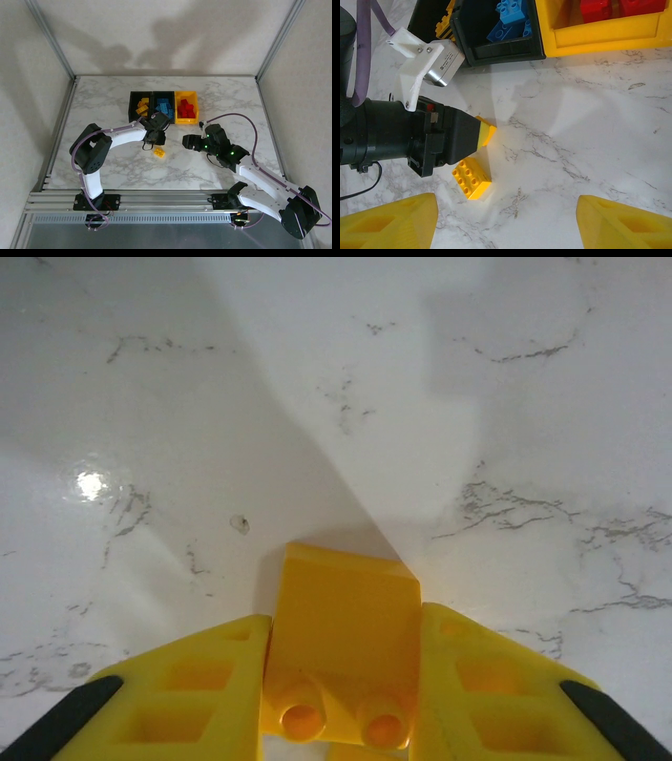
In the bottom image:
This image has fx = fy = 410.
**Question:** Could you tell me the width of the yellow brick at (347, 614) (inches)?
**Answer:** 1.1 inches

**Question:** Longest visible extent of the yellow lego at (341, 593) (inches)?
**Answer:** 1.6 inches

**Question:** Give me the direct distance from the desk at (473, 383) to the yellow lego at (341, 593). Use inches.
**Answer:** 2.3 inches

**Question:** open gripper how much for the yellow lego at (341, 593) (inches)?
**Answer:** 1.1 inches

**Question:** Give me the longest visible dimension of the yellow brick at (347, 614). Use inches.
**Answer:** 1.6 inches

